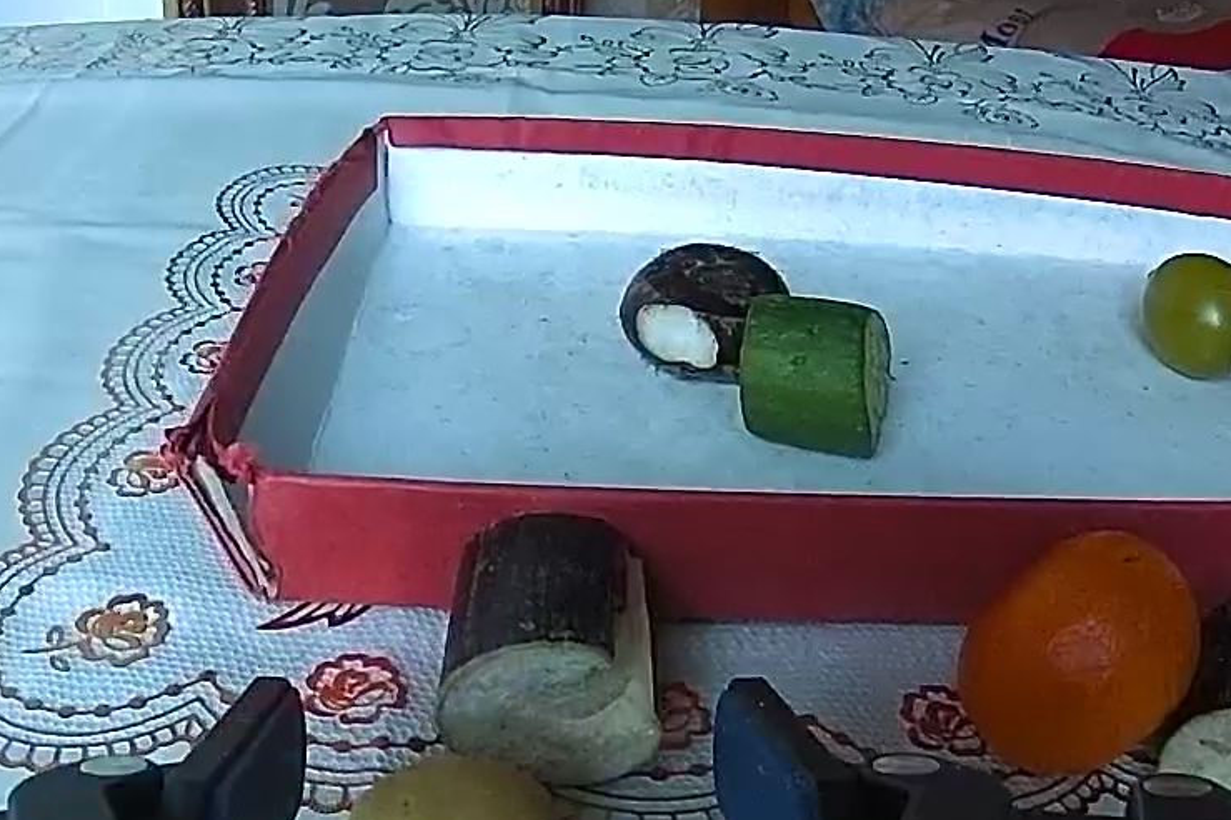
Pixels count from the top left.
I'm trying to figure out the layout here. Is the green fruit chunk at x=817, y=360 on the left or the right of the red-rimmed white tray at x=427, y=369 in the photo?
right
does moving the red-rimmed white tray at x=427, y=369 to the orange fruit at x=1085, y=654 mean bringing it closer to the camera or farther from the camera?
closer
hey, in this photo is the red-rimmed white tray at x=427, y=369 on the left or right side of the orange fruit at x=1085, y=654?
left
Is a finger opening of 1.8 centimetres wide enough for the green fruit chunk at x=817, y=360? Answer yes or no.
no
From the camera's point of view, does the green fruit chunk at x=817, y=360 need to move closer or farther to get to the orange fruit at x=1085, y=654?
closer
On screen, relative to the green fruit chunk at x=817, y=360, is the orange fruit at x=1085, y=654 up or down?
down
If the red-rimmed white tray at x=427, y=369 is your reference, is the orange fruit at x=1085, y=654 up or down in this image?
down
